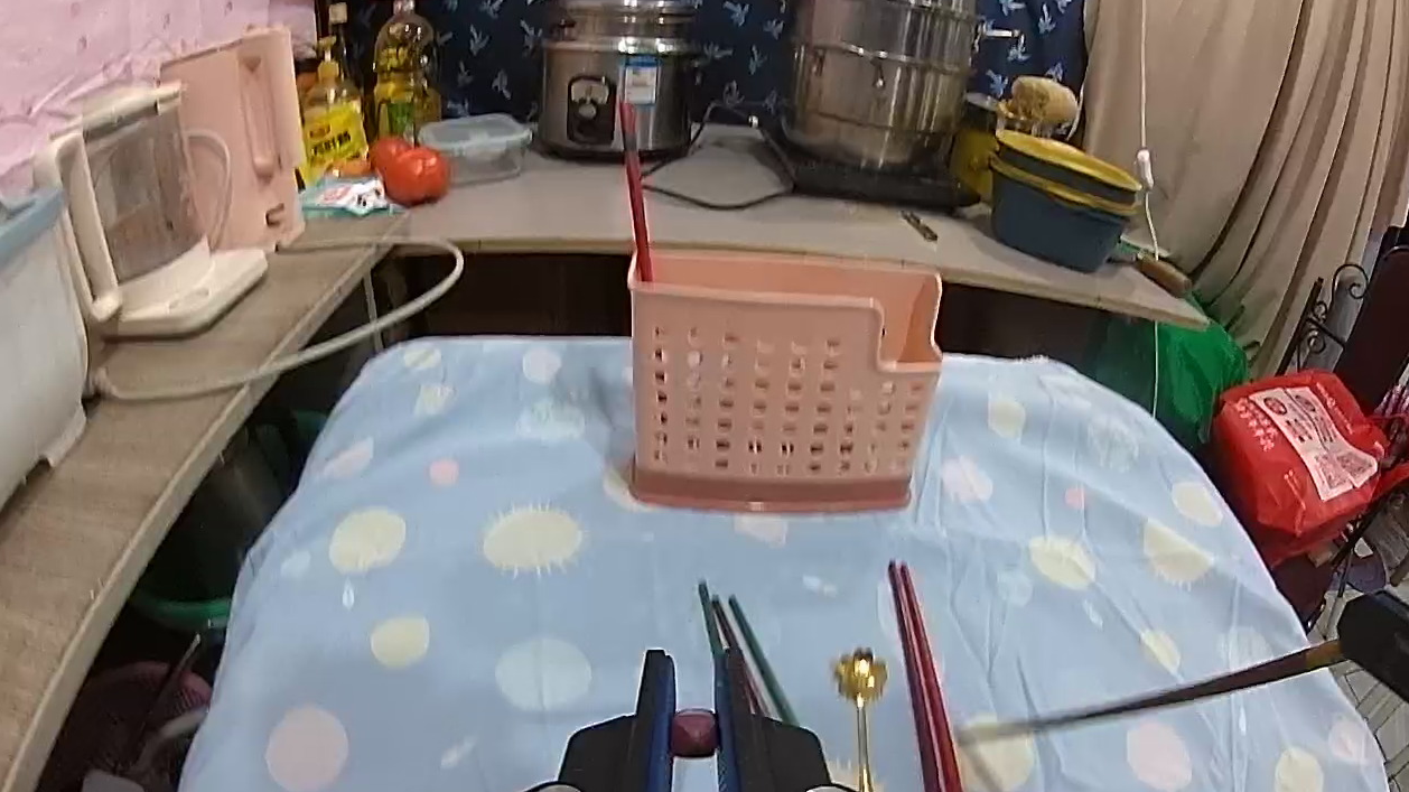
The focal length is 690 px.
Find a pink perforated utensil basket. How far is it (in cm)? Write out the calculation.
Pixel: (789, 376)
Endpoints: (634, 377), (933, 389)
Size in the image = √((933 - 634)² + (389 - 377)²) = 299 px
Real size ≈ 17.8 cm
Distance from the camera = focal length · real size / size in the image = 690 · 17.8 / 299 = 41.1 cm
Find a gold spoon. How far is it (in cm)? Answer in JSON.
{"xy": [862, 680], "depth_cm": 33.4}
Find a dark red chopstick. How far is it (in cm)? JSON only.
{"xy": [626, 113], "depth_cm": 38.8}
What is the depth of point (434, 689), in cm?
32.2
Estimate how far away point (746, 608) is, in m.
0.378
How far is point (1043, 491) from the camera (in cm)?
46.4
